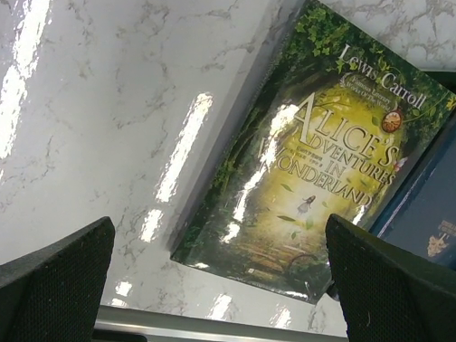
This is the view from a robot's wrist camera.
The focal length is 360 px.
The photo shows the navy book, relative to the cover at column 344, row 117, on the right.
the on-screen vertical direction for getting the cover at column 344, row 117 to the navy book is down
